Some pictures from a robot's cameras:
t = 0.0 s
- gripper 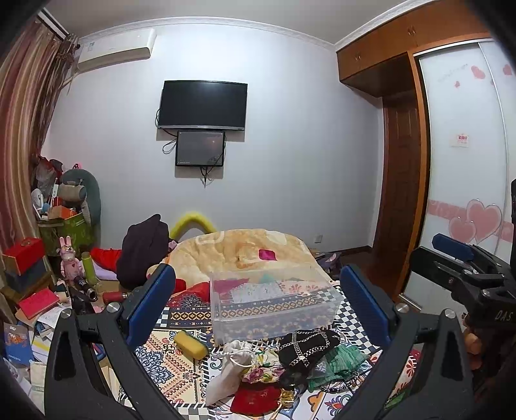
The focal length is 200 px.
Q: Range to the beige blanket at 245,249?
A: 36.8 in.
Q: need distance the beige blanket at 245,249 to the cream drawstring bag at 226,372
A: 29.4 in.
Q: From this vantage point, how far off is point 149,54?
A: 46.4 in.
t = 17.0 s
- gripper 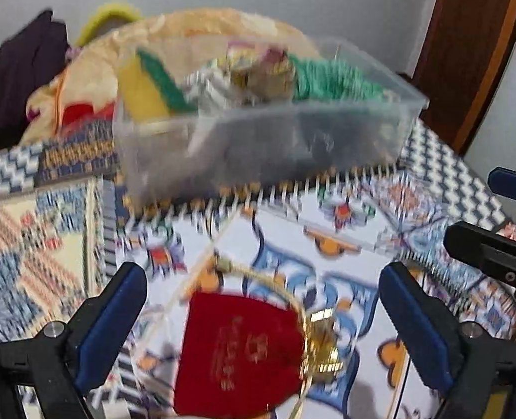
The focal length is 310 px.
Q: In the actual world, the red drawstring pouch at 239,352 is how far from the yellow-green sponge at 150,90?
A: 6.4 in.
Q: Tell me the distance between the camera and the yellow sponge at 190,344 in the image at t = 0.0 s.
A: 10.2 in.
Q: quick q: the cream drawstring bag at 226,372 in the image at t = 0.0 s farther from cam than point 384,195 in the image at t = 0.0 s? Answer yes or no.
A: No.
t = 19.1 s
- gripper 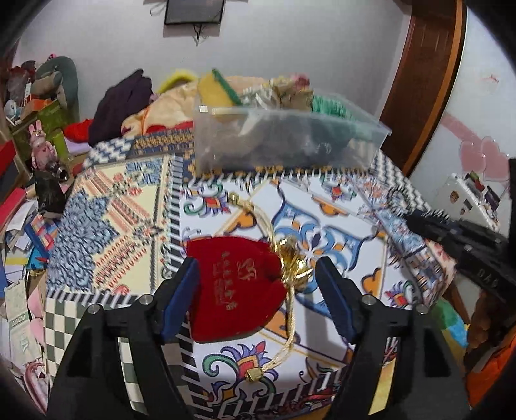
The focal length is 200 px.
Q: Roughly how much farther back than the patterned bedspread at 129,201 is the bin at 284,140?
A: 1.3 in.
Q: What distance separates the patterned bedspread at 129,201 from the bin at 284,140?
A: 6.8 in.
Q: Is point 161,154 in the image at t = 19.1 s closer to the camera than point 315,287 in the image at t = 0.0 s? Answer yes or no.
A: Yes.
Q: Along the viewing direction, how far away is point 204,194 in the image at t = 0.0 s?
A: 64.5 in.
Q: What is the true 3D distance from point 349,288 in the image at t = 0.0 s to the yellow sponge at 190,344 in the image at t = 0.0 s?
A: 11.5 in.
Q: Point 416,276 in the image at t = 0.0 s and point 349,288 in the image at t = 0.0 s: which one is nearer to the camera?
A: Point 349,288 in the image at t = 0.0 s.
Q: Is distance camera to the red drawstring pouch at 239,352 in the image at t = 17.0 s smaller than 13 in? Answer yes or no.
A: Yes.
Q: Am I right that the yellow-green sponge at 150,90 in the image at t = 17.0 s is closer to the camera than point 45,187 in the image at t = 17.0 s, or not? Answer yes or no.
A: Yes.
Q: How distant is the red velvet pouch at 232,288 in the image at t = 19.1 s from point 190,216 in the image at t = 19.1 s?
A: 3.1 in.
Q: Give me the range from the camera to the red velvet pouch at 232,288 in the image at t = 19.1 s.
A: 4.6 in.
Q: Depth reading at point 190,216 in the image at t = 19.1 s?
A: 6.6 in.
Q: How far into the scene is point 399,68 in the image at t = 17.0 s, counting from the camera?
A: 82.7 in.
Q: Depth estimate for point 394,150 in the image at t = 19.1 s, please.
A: 69.9 in.
